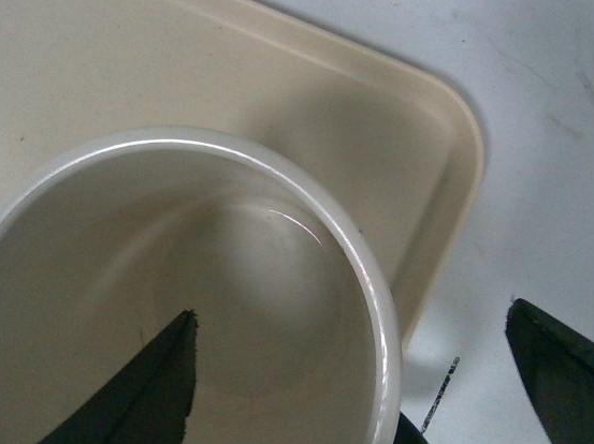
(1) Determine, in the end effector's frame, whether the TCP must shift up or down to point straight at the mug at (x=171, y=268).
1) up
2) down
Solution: 2
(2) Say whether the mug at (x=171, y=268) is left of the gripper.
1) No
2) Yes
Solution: 2
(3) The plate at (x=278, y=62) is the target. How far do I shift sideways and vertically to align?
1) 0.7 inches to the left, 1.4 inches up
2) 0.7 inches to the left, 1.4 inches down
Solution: 1
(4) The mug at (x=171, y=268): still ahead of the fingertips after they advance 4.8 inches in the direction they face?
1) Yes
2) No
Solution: 2
